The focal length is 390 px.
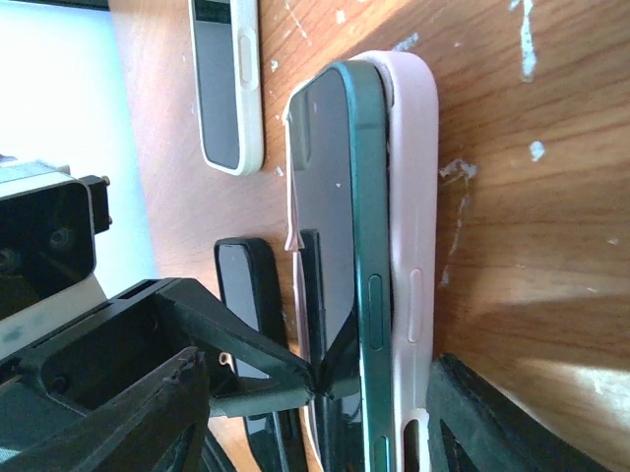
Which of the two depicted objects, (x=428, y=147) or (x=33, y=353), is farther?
(x=33, y=353)

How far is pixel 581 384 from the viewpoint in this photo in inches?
2.98

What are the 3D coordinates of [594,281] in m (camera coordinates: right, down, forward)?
(0.052, 0.009, 0.071)

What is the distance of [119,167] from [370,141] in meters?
0.752

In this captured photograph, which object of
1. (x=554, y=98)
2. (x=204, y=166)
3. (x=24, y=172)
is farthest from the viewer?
(x=204, y=166)

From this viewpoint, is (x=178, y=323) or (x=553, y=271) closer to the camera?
(x=553, y=271)

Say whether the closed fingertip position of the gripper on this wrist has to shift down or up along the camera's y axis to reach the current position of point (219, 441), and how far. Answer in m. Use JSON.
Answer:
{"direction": "down", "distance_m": 0.193}

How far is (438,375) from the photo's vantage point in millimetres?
87

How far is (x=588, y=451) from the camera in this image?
0.077m

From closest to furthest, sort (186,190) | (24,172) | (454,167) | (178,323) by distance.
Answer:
(454,167) → (24,172) → (178,323) → (186,190)

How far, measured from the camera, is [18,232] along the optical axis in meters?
0.120

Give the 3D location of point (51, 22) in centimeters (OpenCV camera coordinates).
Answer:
(-47.1, -38.0, 68.3)

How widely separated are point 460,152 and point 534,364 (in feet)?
0.166

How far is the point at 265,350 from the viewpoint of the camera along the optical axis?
0.143 meters

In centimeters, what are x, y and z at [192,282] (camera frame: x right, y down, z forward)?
(-5.6, 2.2, 17.5)

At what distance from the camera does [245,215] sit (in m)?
0.230

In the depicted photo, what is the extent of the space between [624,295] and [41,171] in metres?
0.166

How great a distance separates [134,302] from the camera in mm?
161

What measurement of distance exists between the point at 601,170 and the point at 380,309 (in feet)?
0.163

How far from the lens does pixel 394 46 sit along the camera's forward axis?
0.105 m

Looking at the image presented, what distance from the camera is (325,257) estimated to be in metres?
0.106

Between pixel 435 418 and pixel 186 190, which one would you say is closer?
pixel 435 418

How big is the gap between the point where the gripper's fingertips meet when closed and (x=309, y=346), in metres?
0.048

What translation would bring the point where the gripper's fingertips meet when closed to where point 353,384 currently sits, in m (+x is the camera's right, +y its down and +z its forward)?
(0.009, 0.006, 0.002)

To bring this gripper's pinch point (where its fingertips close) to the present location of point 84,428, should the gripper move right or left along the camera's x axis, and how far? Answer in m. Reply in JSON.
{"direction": "left", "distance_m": 0.036}

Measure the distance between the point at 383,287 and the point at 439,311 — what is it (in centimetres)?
2.9

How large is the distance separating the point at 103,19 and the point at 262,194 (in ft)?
2.458
